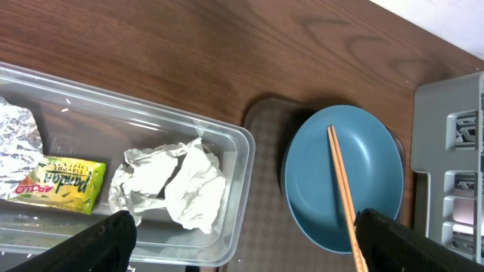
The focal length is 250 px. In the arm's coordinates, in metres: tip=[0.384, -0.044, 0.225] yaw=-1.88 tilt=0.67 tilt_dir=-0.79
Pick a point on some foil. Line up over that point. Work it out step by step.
Foil: pixel (20, 140)
Where the gripper would land: (181, 186)
Error right in the image ~ -0.161 m
Error up in the image ~ 0.045 m
Image right, in the arm's axes = (cos(yaw), sin(yaw)) = (cos(-1.88), sin(-1.88)) = (-0.304, -0.953)
Image up, in the arm's axes = (-sin(yaw), cos(yaw)) = (0.953, -0.304)
Move = error right * image right + error up * image up = -0.161 * (-0.304, -0.953) + 0.045 * (0.953, -0.304) = (0.092, 0.140) m
New position = tip + move = (0.384, -0.044) + (0.092, 0.140) = (0.476, 0.096) m
Distance to move = sqrt(0.092**2 + 0.140**2) = 0.168 m
Lined up before moving (within 0.02 m)? 0.168 >= 0.02, so no
